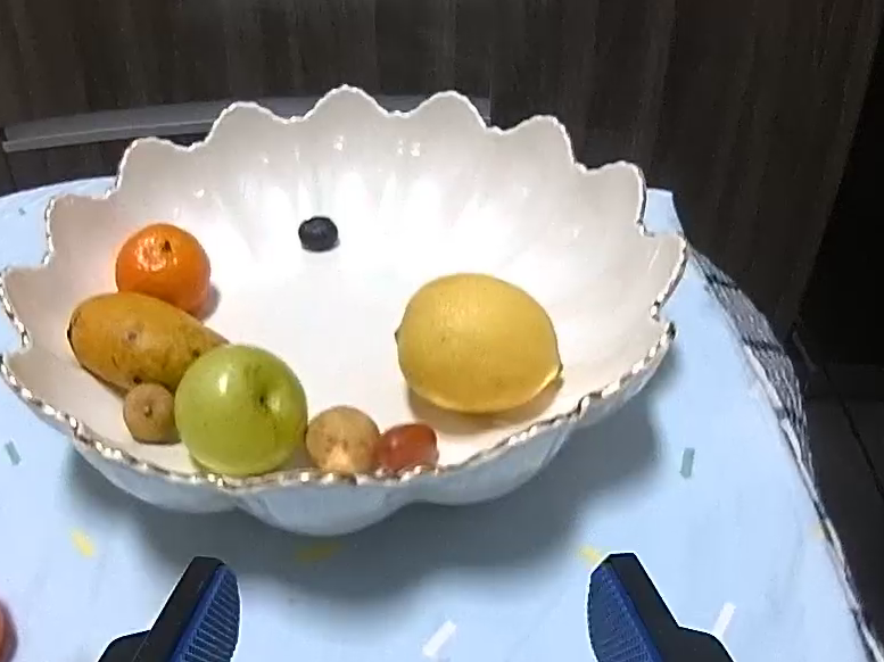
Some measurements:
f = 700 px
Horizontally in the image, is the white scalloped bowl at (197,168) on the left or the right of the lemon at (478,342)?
left
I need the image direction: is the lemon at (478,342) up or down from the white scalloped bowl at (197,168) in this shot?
down
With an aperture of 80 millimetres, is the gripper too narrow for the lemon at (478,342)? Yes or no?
no
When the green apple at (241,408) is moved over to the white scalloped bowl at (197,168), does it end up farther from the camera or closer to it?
farther
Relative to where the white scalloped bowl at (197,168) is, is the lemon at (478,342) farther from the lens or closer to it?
closer
